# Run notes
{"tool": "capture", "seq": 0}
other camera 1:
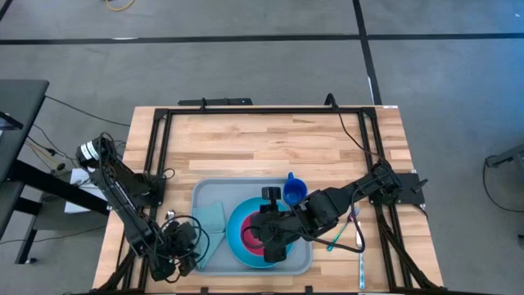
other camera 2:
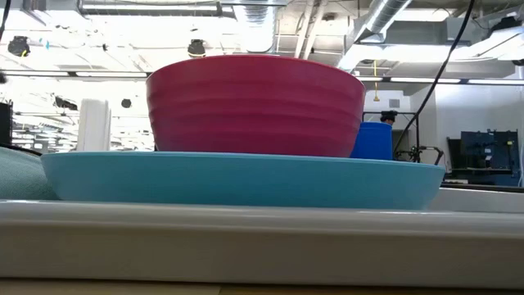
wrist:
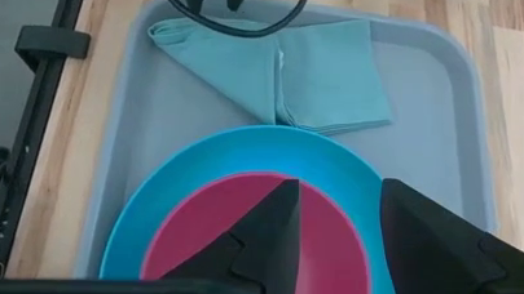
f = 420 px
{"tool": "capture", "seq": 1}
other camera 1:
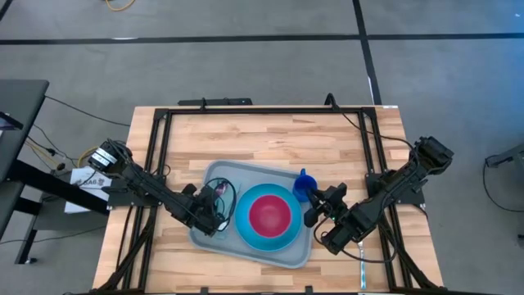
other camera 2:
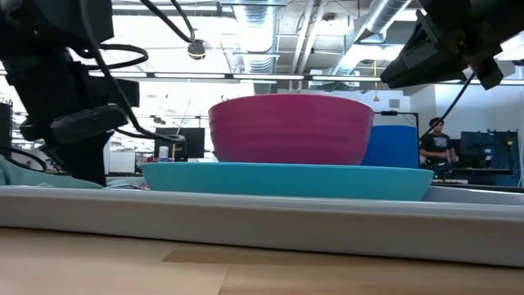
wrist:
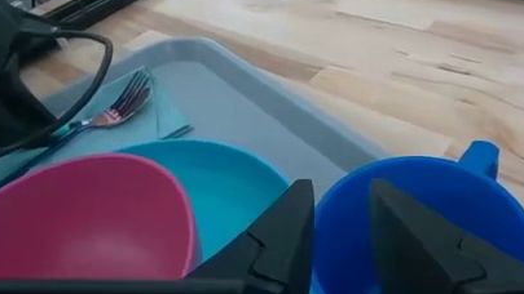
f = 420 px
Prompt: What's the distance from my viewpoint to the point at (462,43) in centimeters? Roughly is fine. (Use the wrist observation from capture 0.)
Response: Roughly 46 cm.

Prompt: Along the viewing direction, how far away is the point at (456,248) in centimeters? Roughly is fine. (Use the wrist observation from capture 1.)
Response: Roughly 7 cm.

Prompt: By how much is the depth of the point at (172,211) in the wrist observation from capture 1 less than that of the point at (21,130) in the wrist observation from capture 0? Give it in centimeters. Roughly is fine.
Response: 15 cm.

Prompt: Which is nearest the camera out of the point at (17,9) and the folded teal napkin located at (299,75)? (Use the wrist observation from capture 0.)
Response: The folded teal napkin located at (299,75).

